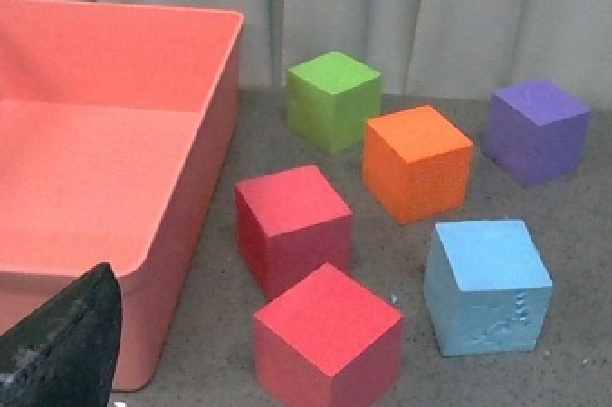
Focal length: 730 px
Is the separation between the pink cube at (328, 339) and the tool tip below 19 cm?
no
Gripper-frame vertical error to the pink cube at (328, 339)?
down 20.5 cm
